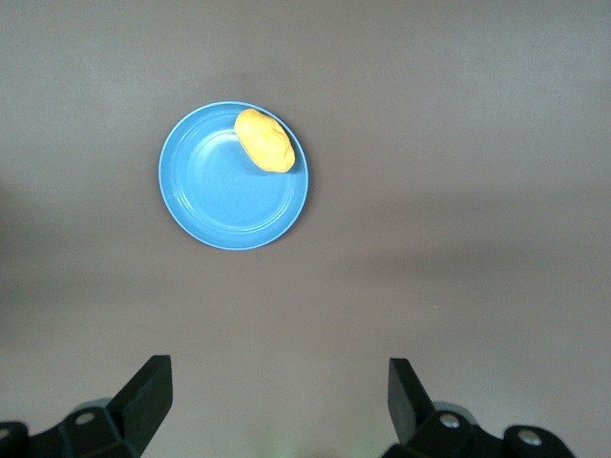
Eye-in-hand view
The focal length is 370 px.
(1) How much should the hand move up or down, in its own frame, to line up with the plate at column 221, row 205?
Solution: 53mm up
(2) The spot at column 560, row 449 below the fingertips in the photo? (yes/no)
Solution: Yes
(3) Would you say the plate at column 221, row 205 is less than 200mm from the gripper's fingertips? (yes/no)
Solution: No
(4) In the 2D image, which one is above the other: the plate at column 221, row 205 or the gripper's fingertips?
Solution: The plate at column 221, row 205
